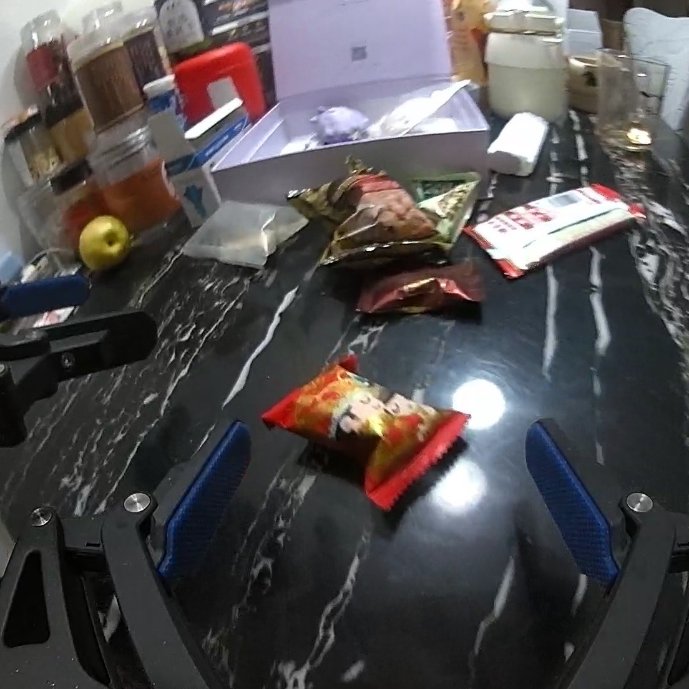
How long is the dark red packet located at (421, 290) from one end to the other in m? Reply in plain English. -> I'd guess 0.070 m.
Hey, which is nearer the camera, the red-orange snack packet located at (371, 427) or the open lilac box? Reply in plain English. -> Should be the red-orange snack packet.
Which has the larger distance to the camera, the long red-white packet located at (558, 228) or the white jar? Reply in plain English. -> The more distant is the white jar.
